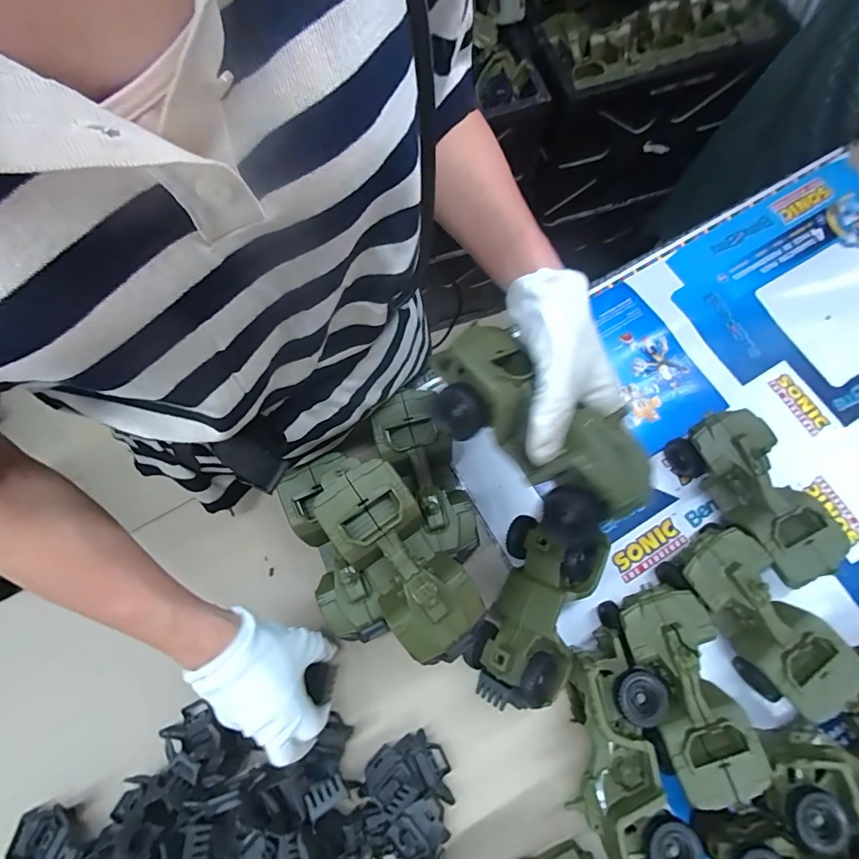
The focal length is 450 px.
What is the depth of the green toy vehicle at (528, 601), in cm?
44.6
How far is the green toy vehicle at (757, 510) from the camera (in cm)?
47.7
